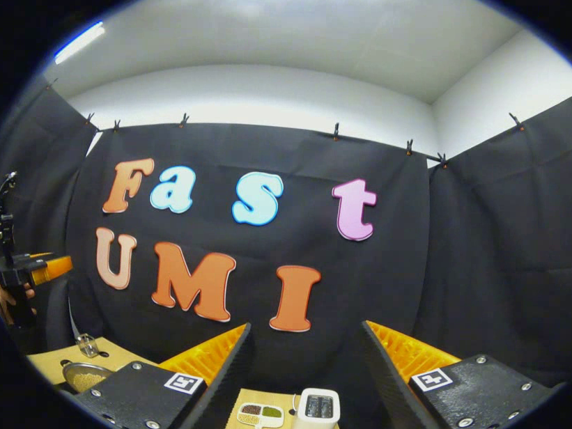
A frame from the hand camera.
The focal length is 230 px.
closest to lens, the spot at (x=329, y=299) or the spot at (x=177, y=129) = spot at (x=329, y=299)
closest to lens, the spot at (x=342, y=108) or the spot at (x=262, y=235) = spot at (x=262, y=235)
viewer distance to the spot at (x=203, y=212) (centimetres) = 66.4
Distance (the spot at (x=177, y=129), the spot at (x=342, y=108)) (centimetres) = 58.9
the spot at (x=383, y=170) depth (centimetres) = 68.3
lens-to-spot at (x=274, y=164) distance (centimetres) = 69.1
